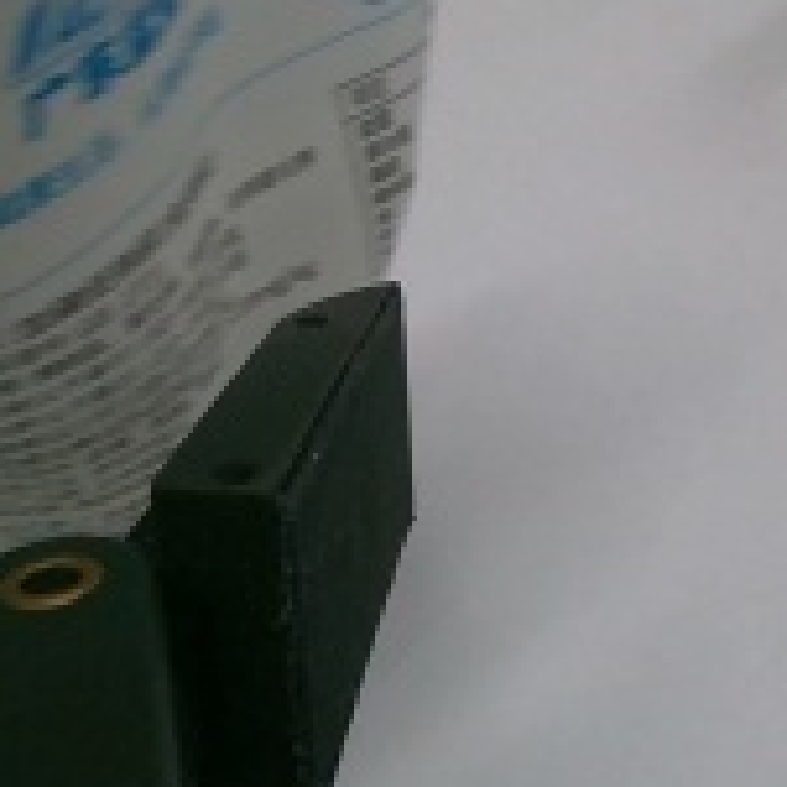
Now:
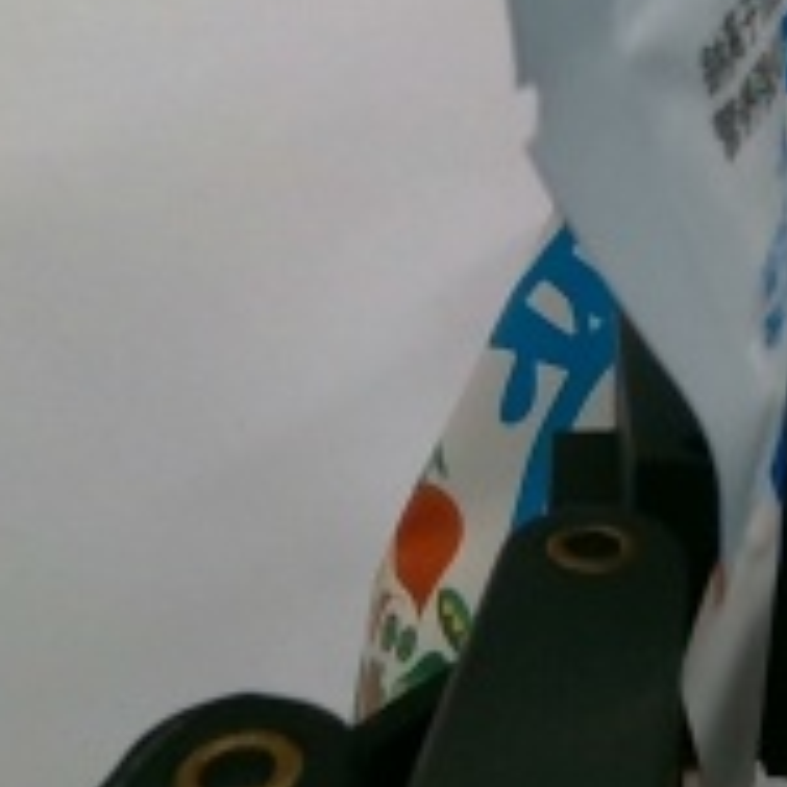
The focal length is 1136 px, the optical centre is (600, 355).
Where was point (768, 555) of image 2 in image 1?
moved
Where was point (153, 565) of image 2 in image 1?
[465, 331]
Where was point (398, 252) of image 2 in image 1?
[659, 24]
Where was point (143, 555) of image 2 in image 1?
[452, 320]
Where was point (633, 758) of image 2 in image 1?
on the gripper
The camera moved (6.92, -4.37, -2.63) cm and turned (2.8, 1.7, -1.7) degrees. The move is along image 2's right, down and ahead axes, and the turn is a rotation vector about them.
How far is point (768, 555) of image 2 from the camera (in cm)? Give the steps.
Match in image 1: it moved, so can't triangulate
Depth by eye ≈ 8.2 cm
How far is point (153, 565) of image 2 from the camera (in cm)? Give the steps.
Match in image 1: (465, 331)
Lens distortion: small
With the camera's turn undone = (465, 331) rotated by (-2.8, -1.7, 1.7) degrees = (431, 382)
Shift in x = 431 − 153 = 278 px
Pixels from centre = 431 − 600 = -169 px
Depth = (focal length × move right − pixels from centre × move ahead) ÷ shift = (1136 × 6.92 − (-169) × (-2.63)) ÷ 278 = (7861.12 − 444.47) ÷ 278 = 7416.65 ÷ 278 = 26.7 cm
